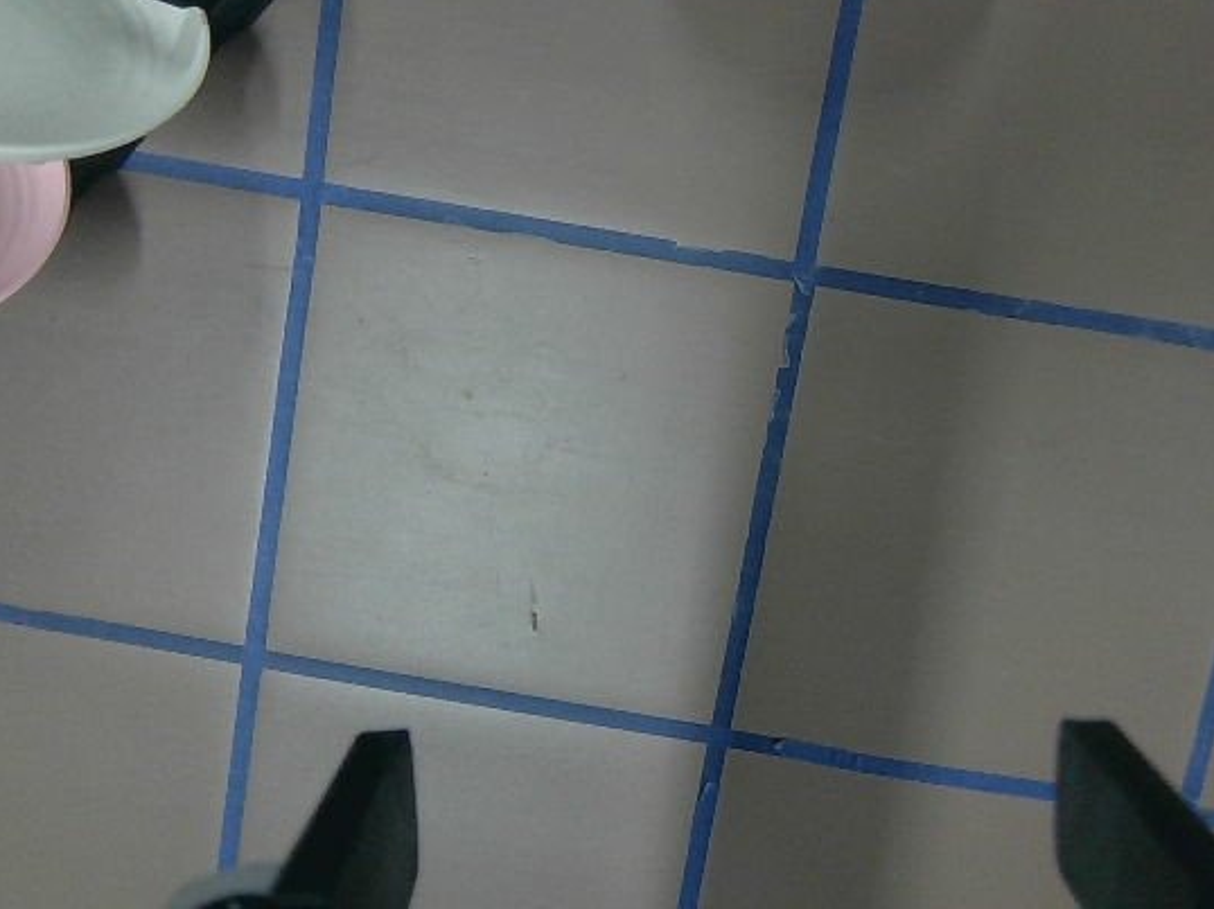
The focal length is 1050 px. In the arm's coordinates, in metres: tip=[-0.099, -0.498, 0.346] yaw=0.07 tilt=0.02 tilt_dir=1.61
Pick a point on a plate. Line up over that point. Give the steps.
Plate: pixel (50, 62)
Going straight down, the gripper lands at: (677, 421)
Error right in the image ≈ -0.256 m
Error up in the image ≈ 0.164 m
Image right, in the arm's axes = (cos(yaw), sin(yaw)) = (cos(0.07), sin(0.07)) = (0.998, 0.070)
Image up, in the arm's axes = (-sin(yaw), cos(yaw)) = (-0.070, 0.998)
Move = error right × image right + error up × image up = -0.256 × (0.998, 0.070) + 0.164 × (-0.070, 0.998) = (-0.267, 0.146) m
New position = tip + move = (-0.099, -0.498) + (-0.267, 0.146) = (-0.366, -0.352) m
Distance to move = √((-0.267)² + 0.146²) = 0.304 m
Lined up before the move (within 0.02 m)? 0.304 ≥ 0.02, so no
